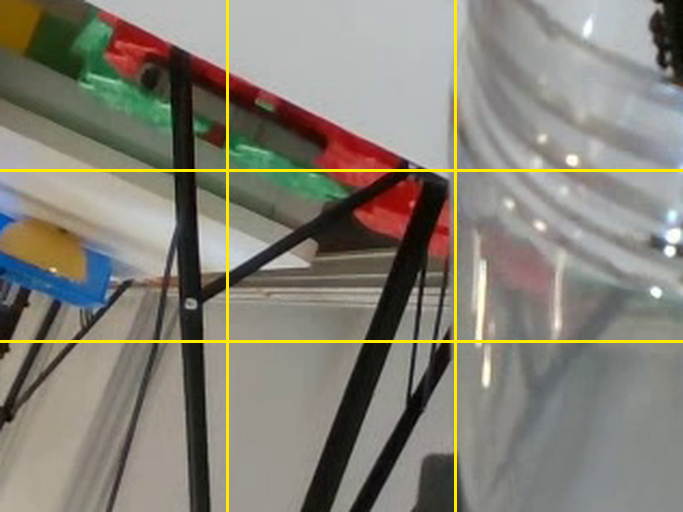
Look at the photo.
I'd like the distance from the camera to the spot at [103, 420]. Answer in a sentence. The depth is 3.27m.
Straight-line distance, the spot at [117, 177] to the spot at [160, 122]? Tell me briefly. ~0.10m
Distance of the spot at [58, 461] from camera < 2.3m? No.
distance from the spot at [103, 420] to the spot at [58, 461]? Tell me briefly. roughly 0.35m
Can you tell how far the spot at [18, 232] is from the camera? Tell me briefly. 2.03m or so.
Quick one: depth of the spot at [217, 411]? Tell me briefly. Approximately 2.39m.
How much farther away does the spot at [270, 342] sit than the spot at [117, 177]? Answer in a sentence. That's about 0.89m.
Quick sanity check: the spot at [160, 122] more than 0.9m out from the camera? Yes.
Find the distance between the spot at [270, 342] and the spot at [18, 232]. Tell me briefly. ~0.46m
